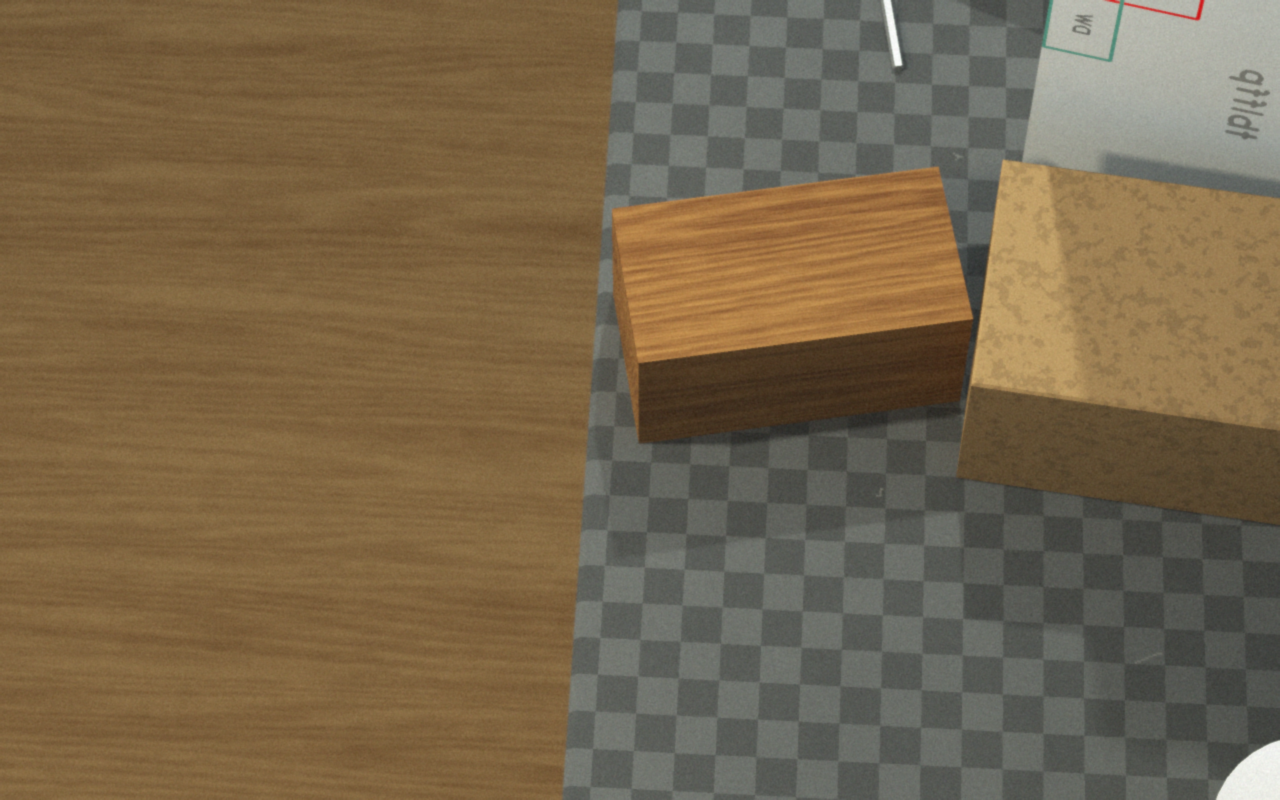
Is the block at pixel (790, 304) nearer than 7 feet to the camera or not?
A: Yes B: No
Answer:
A
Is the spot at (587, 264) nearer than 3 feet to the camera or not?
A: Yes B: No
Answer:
B
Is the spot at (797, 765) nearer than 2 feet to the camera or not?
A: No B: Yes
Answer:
A
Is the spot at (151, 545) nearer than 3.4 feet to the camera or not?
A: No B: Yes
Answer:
A
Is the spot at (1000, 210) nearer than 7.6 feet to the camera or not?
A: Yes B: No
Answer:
A
